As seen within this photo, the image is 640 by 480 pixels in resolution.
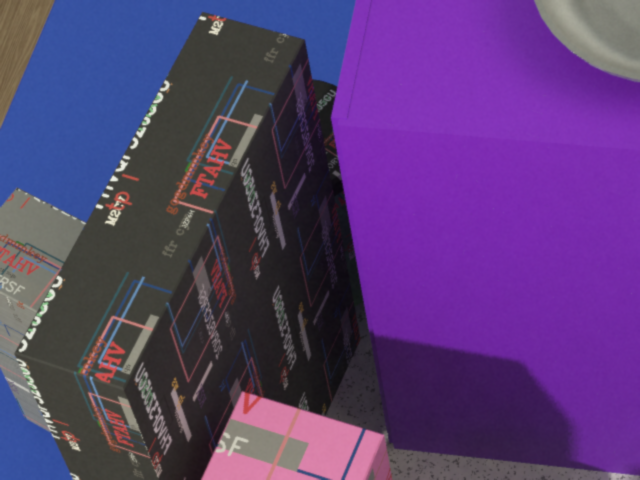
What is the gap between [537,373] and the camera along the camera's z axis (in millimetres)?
1102

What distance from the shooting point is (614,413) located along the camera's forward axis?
3.688 ft

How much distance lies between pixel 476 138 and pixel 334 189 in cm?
23.5

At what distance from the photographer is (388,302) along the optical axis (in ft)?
3.498

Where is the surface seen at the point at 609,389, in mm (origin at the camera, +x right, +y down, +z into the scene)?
(151, 78, 1103)

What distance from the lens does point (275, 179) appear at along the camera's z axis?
3.353 feet

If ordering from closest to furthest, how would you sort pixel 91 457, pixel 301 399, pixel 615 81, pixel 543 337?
pixel 615 81, pixel 91 457, pixel 543 337, pixel 301 399

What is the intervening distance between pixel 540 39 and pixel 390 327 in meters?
0.201

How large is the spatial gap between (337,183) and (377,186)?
17.8 centimetres

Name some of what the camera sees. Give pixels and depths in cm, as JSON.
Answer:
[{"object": "box", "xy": [199, 269], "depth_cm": 95.8}]

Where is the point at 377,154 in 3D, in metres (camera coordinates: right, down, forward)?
(0.026, -0.039, 0.954)

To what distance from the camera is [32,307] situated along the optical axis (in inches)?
42.58

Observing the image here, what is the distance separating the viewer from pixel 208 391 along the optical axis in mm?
1017

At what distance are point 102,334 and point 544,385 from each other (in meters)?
0.284

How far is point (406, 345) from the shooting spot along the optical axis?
1.101m

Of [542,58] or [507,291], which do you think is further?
[507,291]

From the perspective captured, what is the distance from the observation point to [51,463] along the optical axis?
4.025 feet

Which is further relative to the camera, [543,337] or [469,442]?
[469,442]
